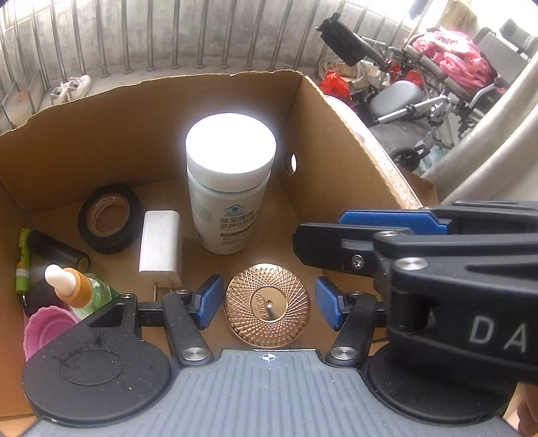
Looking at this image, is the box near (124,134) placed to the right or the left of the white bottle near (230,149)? left
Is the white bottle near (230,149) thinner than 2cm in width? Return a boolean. false
